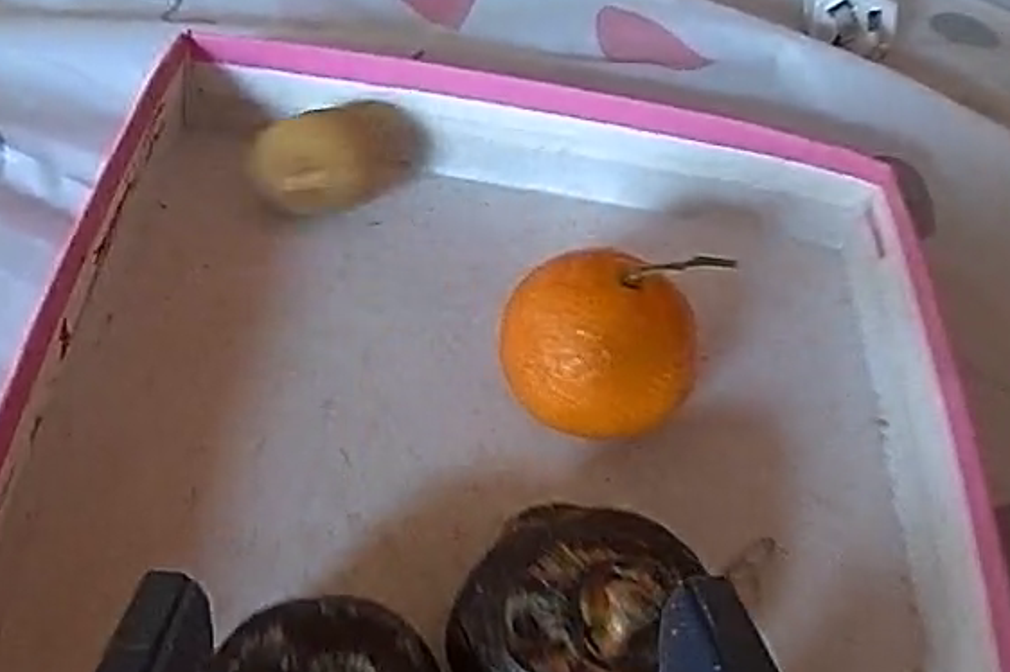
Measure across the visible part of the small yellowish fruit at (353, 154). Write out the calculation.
Real size ≈ 4.6 cm
Opposite edges: (249, 177), (426, 139)
Size in pixels = √((426 - 249)² + (177 - 139)²) = 181 px
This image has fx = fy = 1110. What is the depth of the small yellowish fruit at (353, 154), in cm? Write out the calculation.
Distance from the camera = focal length × real size / size in pixels = 1110 × 4.6 / 181 = 28.2 cm
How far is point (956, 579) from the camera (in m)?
0.20
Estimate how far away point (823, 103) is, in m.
0.31
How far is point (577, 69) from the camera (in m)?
0.30
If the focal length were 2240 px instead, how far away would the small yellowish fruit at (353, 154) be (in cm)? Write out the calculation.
Distance from the camera = focal length × real size / size in pixels = 2240 × 4.6 / 181 = 56.9 cm
